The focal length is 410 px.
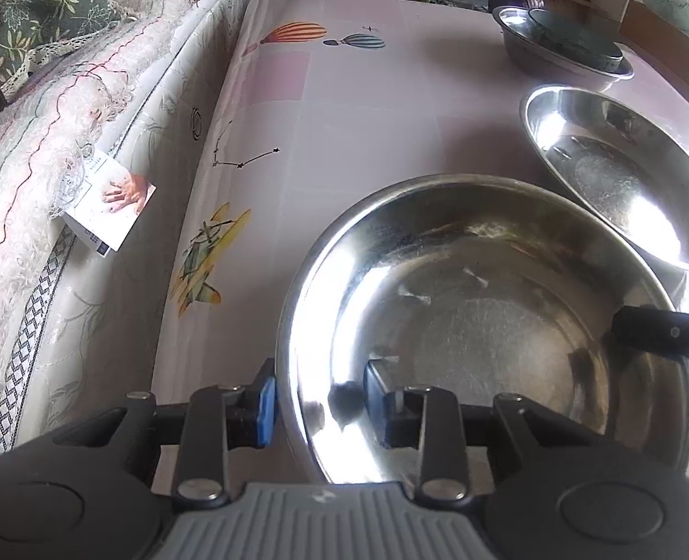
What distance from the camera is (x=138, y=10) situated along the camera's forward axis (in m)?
0.316

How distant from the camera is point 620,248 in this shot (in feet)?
0.582

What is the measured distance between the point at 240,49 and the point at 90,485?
46.0 centimetres

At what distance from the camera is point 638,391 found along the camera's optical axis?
0.155m

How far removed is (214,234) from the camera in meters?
0.229

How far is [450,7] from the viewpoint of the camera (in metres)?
0.476

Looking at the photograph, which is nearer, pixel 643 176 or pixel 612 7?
pixel 643 176

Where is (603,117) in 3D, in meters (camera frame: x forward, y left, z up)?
(0.295, -0.232, 0.142)

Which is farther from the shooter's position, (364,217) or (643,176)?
(643,176)

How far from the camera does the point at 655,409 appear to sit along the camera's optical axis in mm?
144

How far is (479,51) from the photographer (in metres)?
0.392

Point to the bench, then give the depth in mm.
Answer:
[347,115], 293 mm

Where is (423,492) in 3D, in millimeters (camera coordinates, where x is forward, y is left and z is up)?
(61, -13, -35)

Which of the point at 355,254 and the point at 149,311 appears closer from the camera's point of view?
the point at 355,254

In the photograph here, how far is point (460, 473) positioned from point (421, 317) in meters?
0.118

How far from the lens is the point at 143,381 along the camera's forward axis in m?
0.322

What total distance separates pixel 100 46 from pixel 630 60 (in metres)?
0.718

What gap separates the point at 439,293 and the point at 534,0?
0.654 meters
